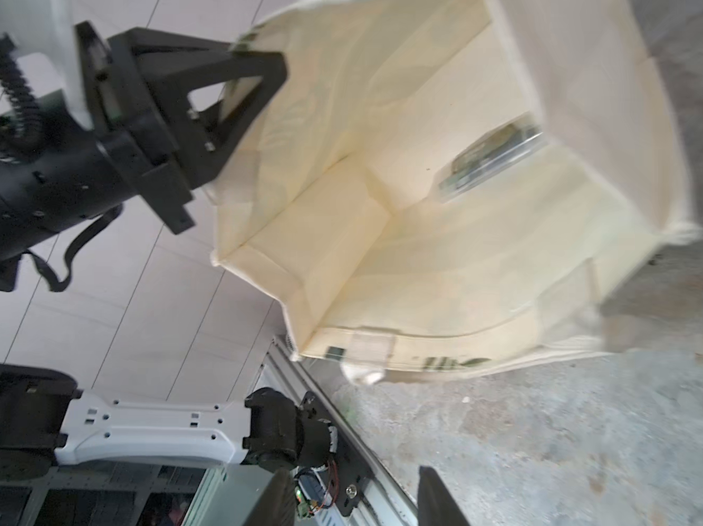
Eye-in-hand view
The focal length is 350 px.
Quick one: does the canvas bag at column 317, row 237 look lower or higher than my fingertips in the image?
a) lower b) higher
b)
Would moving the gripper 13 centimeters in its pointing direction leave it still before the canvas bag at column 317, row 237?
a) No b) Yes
b)
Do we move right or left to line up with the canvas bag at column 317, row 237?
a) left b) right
a)
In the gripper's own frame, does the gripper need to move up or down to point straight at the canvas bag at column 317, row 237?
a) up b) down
b)
